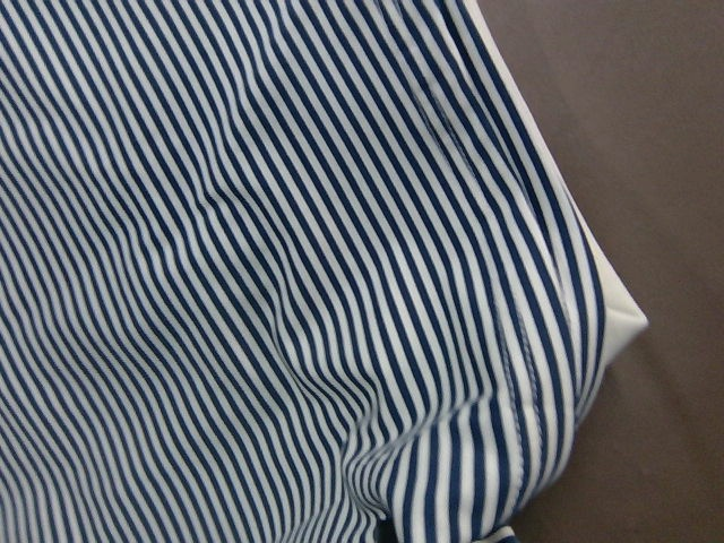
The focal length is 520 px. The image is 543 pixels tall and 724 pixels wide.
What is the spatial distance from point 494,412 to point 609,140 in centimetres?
11.0

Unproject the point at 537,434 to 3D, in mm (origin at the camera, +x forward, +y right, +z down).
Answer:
(178, 59, 56)

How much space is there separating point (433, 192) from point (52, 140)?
0.170 m

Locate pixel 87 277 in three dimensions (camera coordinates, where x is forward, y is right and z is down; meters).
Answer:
(0.237, -0.125, 0.004)

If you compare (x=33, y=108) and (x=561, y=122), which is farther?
(x=33, y=108)

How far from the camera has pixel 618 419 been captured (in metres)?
0.199

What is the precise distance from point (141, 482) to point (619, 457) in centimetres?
20.6

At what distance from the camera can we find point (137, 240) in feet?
0.753

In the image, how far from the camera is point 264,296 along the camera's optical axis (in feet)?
0.726

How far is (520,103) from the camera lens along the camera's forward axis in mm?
195

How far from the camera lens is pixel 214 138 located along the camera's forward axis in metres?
0.220

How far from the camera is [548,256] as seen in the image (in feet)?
0.617

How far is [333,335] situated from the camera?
0.210 metres

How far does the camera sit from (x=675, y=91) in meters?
0.192

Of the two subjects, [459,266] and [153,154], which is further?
[153,154]

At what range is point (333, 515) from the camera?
208mm

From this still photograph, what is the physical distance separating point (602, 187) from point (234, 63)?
0.509 ft

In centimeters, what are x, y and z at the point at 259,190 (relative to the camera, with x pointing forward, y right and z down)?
(21.5, -4.3, -3.3)

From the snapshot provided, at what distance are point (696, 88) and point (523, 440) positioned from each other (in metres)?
0.142

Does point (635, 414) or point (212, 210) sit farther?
point (212, 210)
